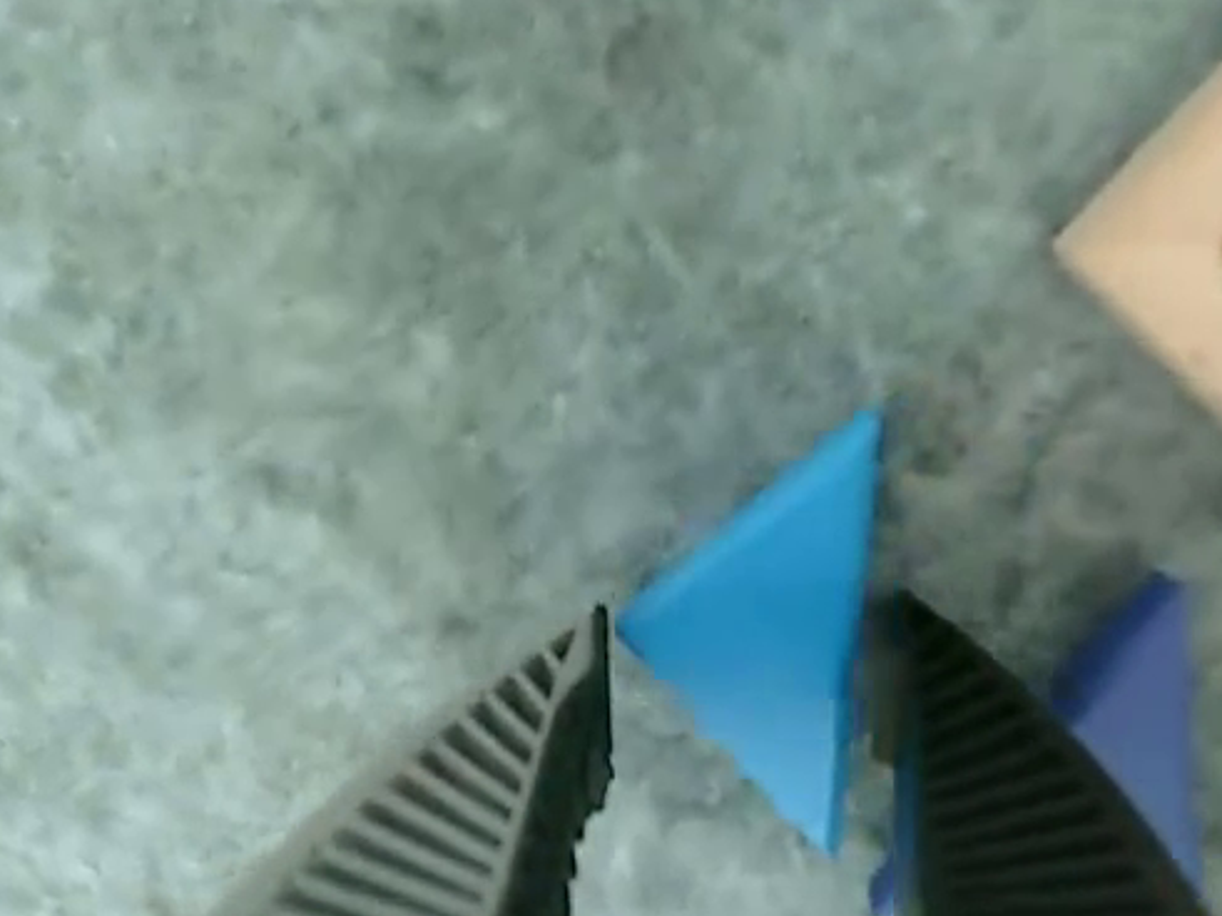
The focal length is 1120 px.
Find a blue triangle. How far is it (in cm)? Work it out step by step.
Pixel: (742, 626)
Edges: (627, 609), (857, 631)
Apparent size = √((857 − 627)² + (631 − 609)²) = 231 px
Physical size ≈ 2.4 cm
Depth = focal length × physical size / apparent size = 1120 × 2.4 / 231 = 11.6 cm
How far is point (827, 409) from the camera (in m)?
0.114
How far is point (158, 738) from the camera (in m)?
0.131
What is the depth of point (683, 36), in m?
0.104
